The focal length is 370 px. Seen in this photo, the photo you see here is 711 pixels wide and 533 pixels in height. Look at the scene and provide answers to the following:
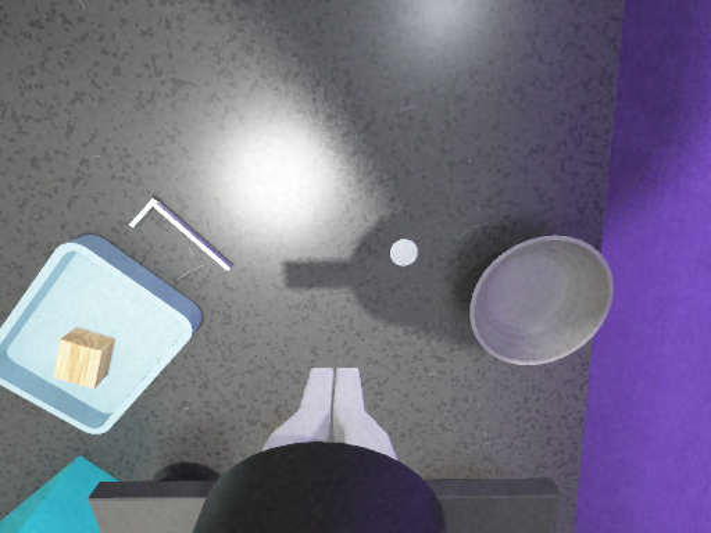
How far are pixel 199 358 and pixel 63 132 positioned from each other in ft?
0.577

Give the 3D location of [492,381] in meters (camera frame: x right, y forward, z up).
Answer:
(0.113, 0.305, -0.095)

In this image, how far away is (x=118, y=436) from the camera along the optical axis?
31.2cm

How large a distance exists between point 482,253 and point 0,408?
39.9 cm

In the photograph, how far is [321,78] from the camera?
0.729ft

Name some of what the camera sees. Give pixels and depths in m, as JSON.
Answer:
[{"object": "bowl", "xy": [542, 300], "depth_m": 0.276}, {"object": "tray", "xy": [99, 311], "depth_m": 0.268}, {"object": "coin", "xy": [403, 251], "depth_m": 0.261}, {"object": "block", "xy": [84, 357], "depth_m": 0.260}, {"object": "hex key", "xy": [179, 225], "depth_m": 0.246}]

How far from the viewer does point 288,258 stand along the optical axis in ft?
0.859

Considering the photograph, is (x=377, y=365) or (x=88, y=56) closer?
(x=88, y=56)

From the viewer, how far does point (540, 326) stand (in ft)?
0.917

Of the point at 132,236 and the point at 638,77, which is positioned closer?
the point at 132,236

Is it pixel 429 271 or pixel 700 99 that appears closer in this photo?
pixel 429 271

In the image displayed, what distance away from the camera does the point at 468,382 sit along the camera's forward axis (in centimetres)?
30.4

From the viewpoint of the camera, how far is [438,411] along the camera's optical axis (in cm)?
31.4

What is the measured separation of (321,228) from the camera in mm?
255

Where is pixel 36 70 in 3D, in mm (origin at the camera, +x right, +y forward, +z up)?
(-186, 216, 115)

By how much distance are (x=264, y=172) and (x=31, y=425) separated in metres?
0.291

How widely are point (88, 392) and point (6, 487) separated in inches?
5.65

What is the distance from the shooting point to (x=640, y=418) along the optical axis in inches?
16.16
